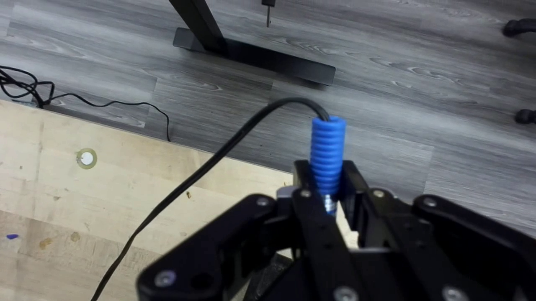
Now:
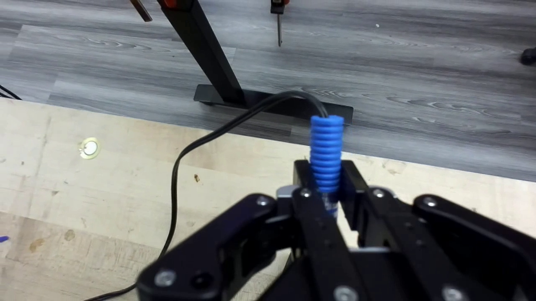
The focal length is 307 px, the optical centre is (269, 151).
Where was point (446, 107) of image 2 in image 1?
[424, 73]
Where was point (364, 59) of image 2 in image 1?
[352, 14]
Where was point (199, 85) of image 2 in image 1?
[179, 29]
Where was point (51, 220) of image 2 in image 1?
[56, 223]
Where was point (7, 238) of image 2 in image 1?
[17, 236]
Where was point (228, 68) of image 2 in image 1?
[211, 20]
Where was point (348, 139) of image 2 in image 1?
[327, 97]
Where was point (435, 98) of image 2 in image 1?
[415, 63]
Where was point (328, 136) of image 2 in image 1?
moved
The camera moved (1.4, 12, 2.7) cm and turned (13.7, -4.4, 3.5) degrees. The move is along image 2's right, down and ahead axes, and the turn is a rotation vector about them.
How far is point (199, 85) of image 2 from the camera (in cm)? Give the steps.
Same point in image 1: (179, 29)
Lens distortion: small
With the camera's turn undone = (179, 29) rotated by (-13.7, 4.4, -3.5) degrees = (204, 114)
Shift in y = 114 − 85 = 29 px
Pixels from centre = 114 − 151 = -37 px
Depth = (focal length × move down − pixels from centre × move ahead) / shift = (307 × 12 − (-37) × 2.7) / 29 = (3684 − (-99.9)) / 29 = 3783.9 / 29 = 130.5 cm
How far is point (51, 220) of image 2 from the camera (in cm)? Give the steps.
Same point in image 1: (56, 223)
Lens distortion: small
With the camera's turn undone = (56, 223) rotated by (-13.7, 4.4, -3.5) degrees = (79, 314)
Shift in y = 314 − 220 = 94 px
Pixels from centre = 314 − 151 = 163 px
Depth = (focal length × move down − pixels from centre × move ahead) / shift = (307 × 12 − 163 × 2.7) / 94 = (3684 − 440.1) / 94 = 3243.9 / 94 = 34.5 cm
